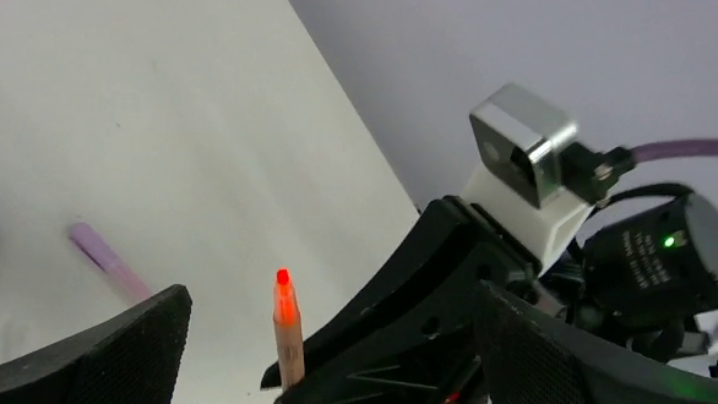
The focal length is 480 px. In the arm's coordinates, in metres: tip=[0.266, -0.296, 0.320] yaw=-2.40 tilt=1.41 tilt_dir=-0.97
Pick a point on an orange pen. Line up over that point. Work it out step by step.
Orange pen: at (286, 306)
Where the gripper would land: (57, 401)
Offset right in the image: about 0.012 m
Offset up in the image: about 0.008 m
Image right, in the arm's axes = (cos(yaw), sin(yaw)) = (cos(-2.40), sin(-2.40)) = (-0.737, -0.675)
Image up, in the arm's axes = (-sin(yaw), cos(yaw)) = (0.675, -0.737)
Move = offset right * image right + offset up * image up = 0.012 * (-0.737, -0.675) + 0.008 * (0.675, -0.737) = (-0.003, -0.014) m
Goal = tip + move = (0.266, -0.296) + (-0.003, -0.014) = (0.263, -0.310) m
Length of the move = sqrt((-0.003)^2 + (-0.014)^2) = 0.014 m
Lined up before the move (within 0.02 m)? 0.014 < 0.02, so yes
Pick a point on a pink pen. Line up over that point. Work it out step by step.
Pink pen: at (82, 233)
Where the gripper would land: (57, 401)
Offset right in the image: about -0.016 m (measured in the arm's xy plane; from this camera angle, the point appears right of the landing spot)
Offset up in the image: about 0.127 m
Image right, in the arm's axes = (cos(yaw), sin(yaw)) = (cos(-2.40), sin(-2.40)) = (-0.737, -0.675)
Image up, in the arm's axes = (-sin(yaw), cos(yaw)) = (0.675, -0.737)
Move = offset right * image right + offset up * image up = -0.016 * (-0.737, -0.675) + 0.127 * (0.675, -0.737) = (0.098, -0.083) m
Goal = tip + move = (0.266, -0.296) + (0.098, -0.083) = (0.364, -0.379) m
Length of the move = sqrt(0.098^2 + (-0.083)^2) = 0.128 m
Lined up before the move (within 0.02 m)? 0.128 >= 0.02, so no
